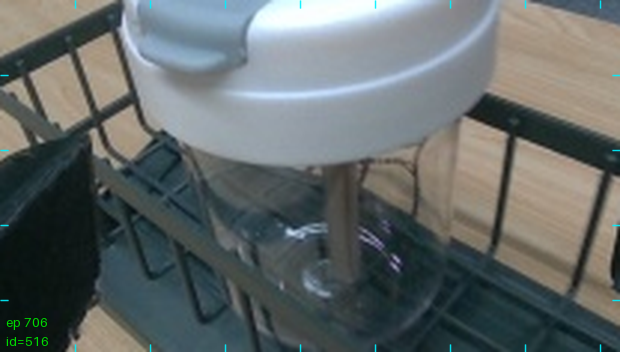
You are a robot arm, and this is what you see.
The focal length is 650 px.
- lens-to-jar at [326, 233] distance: 142 mm
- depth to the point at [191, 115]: 124 mm
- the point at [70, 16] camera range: 465 mm
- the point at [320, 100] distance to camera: 115 mm
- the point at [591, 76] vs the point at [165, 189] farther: The point at [591, 76]
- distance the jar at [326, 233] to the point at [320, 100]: 38 mm
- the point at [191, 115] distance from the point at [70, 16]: 388 mm
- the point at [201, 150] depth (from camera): 132 mm
